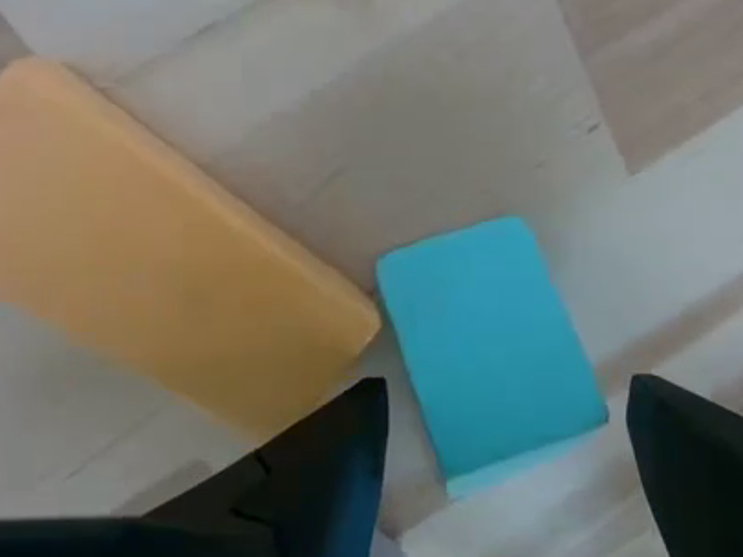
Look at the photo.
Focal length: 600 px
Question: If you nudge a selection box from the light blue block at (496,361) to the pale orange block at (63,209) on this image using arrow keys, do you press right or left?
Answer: left

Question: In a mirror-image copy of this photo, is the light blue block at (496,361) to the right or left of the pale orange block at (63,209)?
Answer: left

